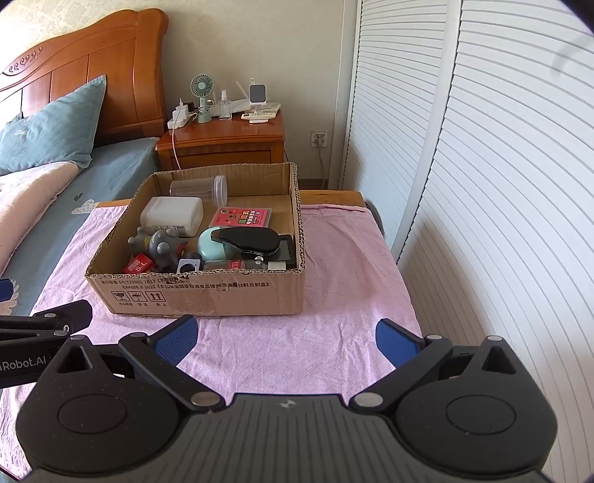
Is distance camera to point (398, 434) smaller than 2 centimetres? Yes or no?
No.
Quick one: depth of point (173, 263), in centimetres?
33.3 centimetres.
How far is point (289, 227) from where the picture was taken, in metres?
0.403 metres.
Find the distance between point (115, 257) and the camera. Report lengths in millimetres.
318 millimetres.
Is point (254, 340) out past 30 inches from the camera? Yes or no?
No.
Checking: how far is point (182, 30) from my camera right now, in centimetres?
85.8 centimetres.
